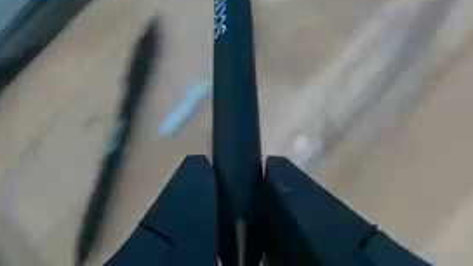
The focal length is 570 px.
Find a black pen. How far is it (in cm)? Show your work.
Location: (145, 51)
Edge pixels: (81, 264), (155, 19)
Size in the image = √((155 - 81)² + (264 - 19)²) = 256 px
Physical size ≈ 14.9 cm
Depth = focal length × physical size / size in the image = 570 × 14.9 / 256 = 33.2 cm
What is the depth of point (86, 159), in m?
0.328
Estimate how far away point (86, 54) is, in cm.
35.6
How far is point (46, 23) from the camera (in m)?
0.364
